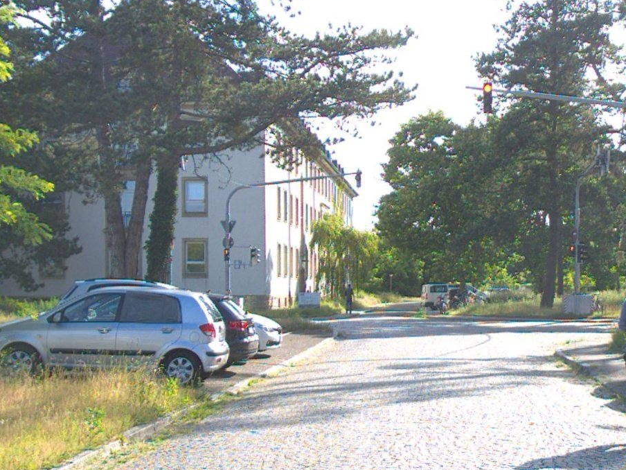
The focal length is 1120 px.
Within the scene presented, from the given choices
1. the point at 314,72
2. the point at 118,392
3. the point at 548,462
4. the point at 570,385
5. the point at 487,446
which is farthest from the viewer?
the point at 314,72

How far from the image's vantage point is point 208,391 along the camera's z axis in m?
17.5

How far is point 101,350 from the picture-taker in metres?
17.8

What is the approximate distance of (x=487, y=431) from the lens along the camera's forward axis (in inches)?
459

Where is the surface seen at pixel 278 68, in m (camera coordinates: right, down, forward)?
(-1.25, -5.93, 42.62)

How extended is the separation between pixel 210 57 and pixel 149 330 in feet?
74.4

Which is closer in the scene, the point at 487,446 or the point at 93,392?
the point at 487,446

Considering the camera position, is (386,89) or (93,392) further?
(386,89)

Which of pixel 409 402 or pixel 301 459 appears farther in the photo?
pixel 409 402

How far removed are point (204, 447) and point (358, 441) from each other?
1.51 meters

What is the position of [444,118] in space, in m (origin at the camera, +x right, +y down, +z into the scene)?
(8.98, -7.63, 76.29)

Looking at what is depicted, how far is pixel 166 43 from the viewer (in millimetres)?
36174

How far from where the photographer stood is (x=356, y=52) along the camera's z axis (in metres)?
39.1

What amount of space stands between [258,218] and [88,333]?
49.5 m

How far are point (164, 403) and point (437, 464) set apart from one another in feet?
18.9

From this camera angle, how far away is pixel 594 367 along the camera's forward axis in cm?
2015

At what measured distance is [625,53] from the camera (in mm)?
57430

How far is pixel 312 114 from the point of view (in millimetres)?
35575

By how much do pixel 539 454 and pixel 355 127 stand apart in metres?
28.0

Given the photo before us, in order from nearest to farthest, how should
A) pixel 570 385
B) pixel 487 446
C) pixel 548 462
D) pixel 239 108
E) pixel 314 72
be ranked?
1. pixel 548 462
2. pixel 487 446
3. pixel 570 385
4. pixel 239 108
5. pixel 314 72

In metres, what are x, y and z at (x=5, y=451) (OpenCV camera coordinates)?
(-2.58, 1.75, 9.78)

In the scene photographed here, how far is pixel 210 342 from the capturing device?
1778cm

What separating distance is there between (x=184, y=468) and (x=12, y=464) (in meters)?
1.44
